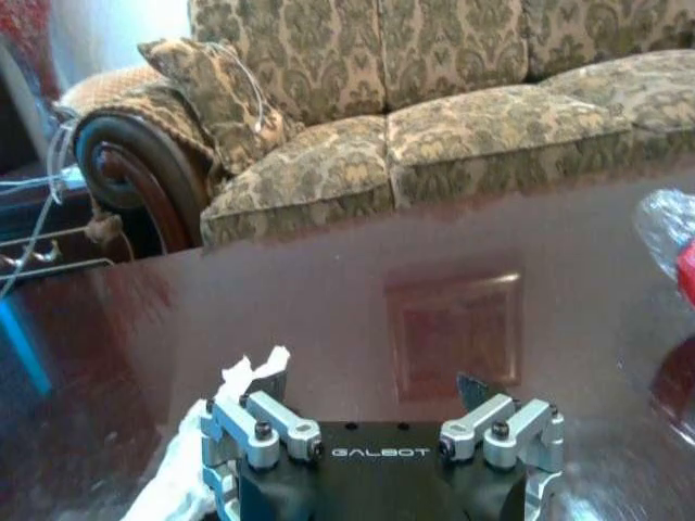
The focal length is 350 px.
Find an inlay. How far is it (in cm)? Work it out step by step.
Location: (456, 320)
Edges: (392, 343), (519, 331)
Apparent span = √((519 - 392)² + (343 - 331)²) = 128 px
True span ≈ 10.8 cm
Depth = focal length · true span / apparent span = 350 · 10.8 / 128 = 29.5 cm
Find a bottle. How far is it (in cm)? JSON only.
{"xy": [673, 244], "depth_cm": 29.0}
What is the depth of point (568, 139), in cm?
78.7
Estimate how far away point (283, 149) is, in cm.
112.2
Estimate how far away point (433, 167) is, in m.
0.836
